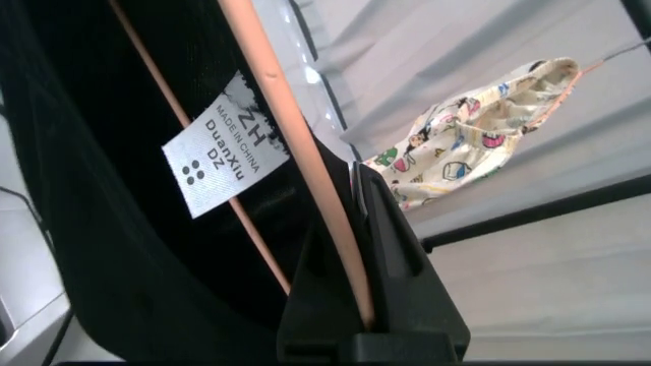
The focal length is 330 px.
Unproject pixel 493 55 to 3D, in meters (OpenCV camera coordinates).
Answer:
(0.601, -0.450, 1.160)

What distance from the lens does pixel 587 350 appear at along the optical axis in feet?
3.569

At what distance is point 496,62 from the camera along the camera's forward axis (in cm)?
115.8

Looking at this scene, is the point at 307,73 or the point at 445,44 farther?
the point at 307,73

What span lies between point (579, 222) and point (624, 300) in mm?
260

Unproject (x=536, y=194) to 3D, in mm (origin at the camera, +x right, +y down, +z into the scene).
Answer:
(710, 40, 1095)

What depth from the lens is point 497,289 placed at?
1.288m

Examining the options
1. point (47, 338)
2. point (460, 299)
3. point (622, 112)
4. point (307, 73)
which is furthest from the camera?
point (307, 73)

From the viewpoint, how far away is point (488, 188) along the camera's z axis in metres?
1.198

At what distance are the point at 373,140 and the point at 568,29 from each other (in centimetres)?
83.2

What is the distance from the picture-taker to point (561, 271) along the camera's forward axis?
1.124 metres

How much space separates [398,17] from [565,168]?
877 mm

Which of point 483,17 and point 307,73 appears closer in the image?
point 483,17

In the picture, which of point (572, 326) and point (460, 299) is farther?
point (460, 299)

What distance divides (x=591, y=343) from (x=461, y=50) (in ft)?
3.603

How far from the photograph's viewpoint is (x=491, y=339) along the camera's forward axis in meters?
1.300

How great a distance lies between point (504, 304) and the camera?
4.196ft

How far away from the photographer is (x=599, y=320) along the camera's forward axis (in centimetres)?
105.5

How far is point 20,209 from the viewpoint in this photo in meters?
0.656

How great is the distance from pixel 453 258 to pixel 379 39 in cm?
102.8

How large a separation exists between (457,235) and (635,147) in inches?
27.78

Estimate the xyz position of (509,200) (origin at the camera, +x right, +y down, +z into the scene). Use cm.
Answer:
(64.5, 6.3, 114.5)

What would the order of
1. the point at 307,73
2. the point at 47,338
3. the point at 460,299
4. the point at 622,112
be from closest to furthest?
1. the point at 47,338
2. the point at 622,112
3. the point at 460,299
4. the point at 307,73
